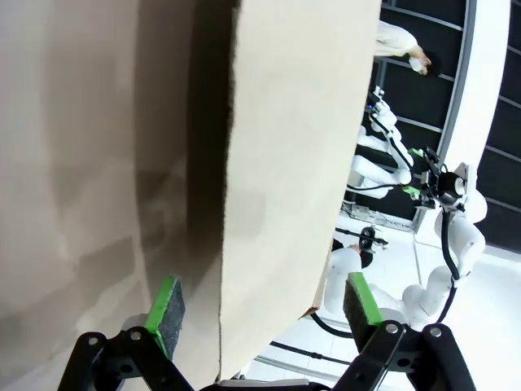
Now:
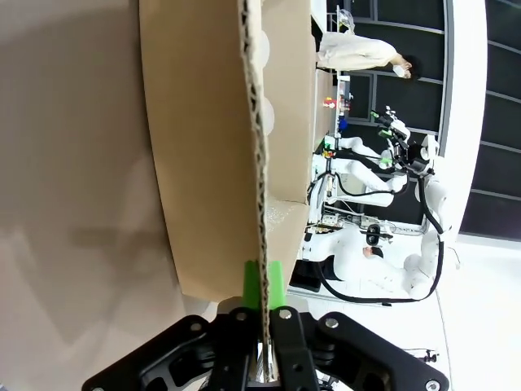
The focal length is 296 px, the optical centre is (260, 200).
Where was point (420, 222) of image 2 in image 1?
[412, 218]
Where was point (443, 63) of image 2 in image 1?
[457, 59]
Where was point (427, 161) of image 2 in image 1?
[460, 196]
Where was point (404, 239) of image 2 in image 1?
[393, 235]
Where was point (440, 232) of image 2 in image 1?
[455, 277]
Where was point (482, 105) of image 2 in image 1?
[492, 109]
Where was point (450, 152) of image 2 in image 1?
[452, 151]
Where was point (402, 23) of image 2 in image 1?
[420, 12]
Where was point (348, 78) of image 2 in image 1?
hidden
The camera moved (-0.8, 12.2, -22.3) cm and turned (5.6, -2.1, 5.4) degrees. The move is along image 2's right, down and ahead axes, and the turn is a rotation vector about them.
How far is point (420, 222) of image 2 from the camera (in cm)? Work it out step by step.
In image 1: (412, 218)
Lens distortion: too large to triangulate
Estimated depth ~ 505.0 cm
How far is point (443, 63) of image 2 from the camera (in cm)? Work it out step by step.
In image 1: (457, 59)
Lens distortion: too large to triangulate
Estimated depth ~ 371.5 cm
